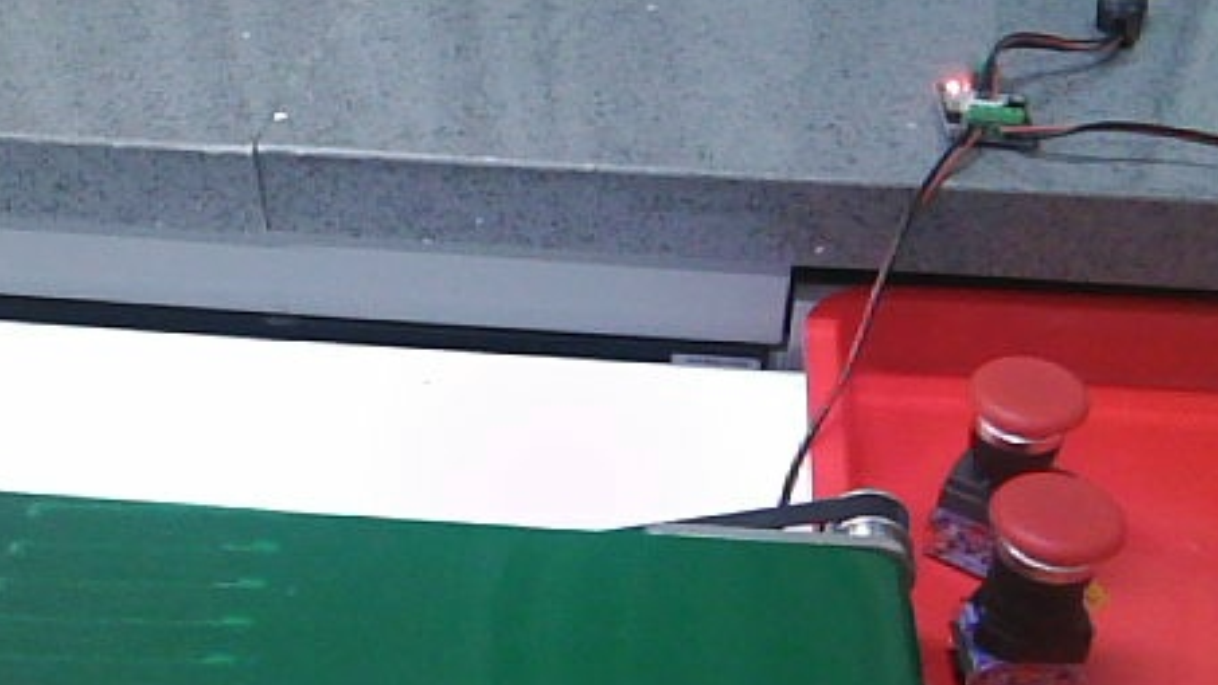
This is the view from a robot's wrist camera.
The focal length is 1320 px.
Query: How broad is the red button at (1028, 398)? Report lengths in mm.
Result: 35 millimeters
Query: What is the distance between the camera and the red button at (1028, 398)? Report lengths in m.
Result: 0.435 meters
